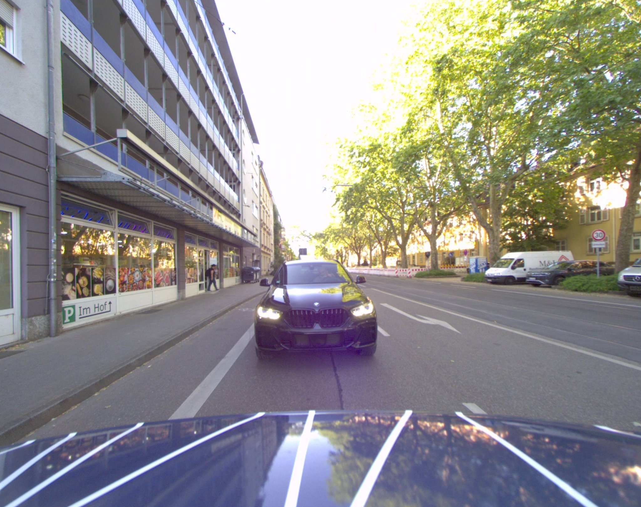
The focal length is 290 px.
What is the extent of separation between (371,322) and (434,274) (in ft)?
104

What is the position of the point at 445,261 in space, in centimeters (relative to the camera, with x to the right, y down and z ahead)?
(2134, 157, 4958)

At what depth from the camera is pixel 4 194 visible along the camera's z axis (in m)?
4.75

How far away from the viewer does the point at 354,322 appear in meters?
4.24

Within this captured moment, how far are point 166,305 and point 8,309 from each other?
19.5 feet

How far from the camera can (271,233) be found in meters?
49.1

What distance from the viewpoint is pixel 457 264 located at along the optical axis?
1769 inches

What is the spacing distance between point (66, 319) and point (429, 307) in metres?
10.9

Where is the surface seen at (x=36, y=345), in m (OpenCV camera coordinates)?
(-5.32, 1.72, 5.12)

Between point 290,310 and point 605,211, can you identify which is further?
point 605,211

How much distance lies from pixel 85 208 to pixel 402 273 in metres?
39.3

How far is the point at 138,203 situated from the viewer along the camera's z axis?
717 centimetres

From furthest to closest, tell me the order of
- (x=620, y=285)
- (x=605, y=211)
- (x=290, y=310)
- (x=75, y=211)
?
(x=605, y=211) → (x=620, y=285) → (x=75, y=211) → (x=290, y=310)

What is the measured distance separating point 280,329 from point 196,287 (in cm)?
1129

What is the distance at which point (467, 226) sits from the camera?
48.1 m

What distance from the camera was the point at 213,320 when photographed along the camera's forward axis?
8457 mm

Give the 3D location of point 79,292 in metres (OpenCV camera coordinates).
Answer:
(-5.58, 0.91, 6.41)

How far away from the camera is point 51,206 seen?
5.61 meters

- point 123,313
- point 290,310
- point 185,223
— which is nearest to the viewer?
point 290,310

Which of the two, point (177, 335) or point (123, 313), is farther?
point (123, 313)

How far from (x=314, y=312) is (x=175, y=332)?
4523 millimetres

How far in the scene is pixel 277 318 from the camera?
4.03 metres

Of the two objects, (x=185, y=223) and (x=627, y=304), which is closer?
(x=185, y=223)
